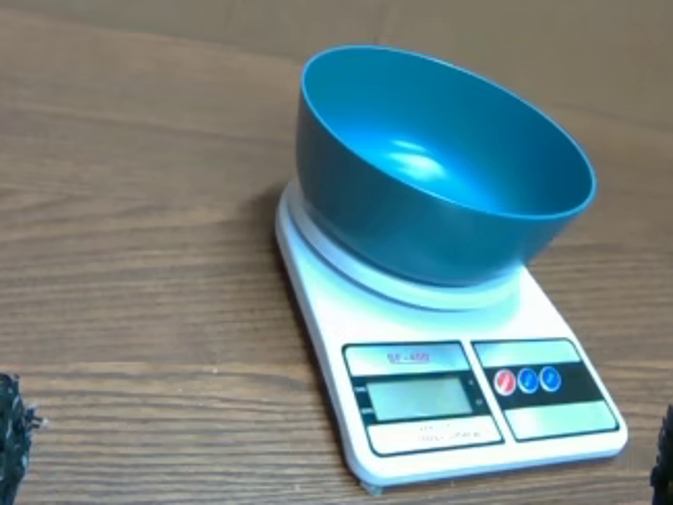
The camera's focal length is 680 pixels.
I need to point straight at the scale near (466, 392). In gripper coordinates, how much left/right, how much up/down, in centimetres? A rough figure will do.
right by 5, down by 16

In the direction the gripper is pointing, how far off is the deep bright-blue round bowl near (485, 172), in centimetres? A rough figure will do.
32

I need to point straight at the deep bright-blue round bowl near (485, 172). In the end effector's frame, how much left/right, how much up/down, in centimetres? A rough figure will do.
right by 8, down by 12

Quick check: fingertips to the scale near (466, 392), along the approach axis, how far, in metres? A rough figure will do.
0.17

